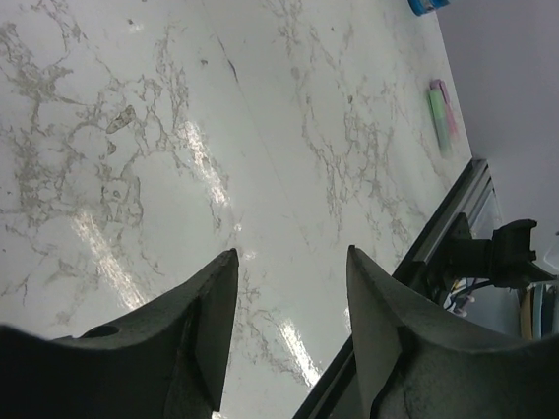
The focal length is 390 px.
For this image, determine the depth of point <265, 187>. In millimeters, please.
Somewhere near 354 millimeters.

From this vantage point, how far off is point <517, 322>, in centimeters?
That's 88.6 centimeters.

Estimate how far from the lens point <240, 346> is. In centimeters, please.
About 32.2 centimeters from the camera.

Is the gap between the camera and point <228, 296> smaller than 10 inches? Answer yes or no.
yes

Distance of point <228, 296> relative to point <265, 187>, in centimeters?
It's about 23.3 centimeters.

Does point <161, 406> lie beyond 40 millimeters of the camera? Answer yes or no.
yes

